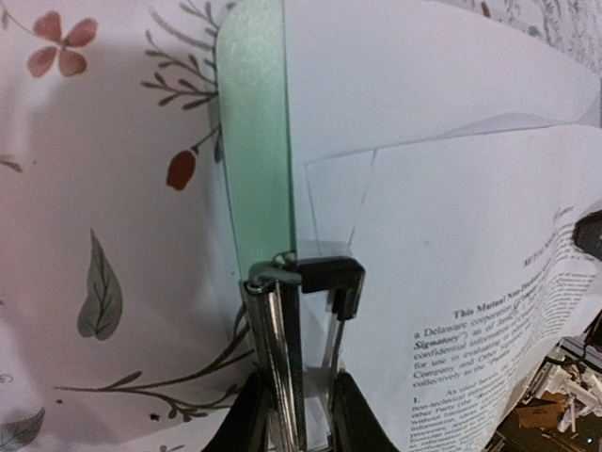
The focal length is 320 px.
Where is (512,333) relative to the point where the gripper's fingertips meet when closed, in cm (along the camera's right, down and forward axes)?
(8.2, -0.9, 0.7)

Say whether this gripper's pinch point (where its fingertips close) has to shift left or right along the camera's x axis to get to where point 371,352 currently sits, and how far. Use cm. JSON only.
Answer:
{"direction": "right", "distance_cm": 2.2}

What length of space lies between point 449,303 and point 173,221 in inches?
3.25

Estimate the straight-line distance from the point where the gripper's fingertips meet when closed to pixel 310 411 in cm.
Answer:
1.3

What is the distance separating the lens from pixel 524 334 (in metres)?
0.104

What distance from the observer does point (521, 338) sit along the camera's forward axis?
10.4 cm

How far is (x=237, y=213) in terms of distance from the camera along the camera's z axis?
0.233 ft

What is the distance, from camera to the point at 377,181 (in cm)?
7.6

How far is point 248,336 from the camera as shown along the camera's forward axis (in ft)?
0.279

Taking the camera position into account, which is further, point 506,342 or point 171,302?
point 506,342

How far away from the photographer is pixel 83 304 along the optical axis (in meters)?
0.059

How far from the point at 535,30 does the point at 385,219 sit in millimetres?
157

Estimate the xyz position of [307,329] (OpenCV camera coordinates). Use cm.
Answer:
(0.2, 2.9, 8.4)

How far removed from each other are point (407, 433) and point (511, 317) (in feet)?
0.234

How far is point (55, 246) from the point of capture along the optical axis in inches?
2.06

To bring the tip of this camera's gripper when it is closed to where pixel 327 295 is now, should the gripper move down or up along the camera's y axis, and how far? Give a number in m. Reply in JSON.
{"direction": "up", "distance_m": 0.034}

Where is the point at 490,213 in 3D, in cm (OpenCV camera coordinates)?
(5.8, -0.2, 8.6)

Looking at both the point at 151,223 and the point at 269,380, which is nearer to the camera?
the point at 151,223

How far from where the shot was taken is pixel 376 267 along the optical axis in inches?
3.23

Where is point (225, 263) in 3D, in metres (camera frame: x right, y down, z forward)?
(-0.017, 0.010, 0.074)

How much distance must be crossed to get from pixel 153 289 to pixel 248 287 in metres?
0.022

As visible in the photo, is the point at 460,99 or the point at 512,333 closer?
the point at 460,99

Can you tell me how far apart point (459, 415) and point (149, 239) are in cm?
14.0

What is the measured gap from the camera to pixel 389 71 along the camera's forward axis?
0.072 m

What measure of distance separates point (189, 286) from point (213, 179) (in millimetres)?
26
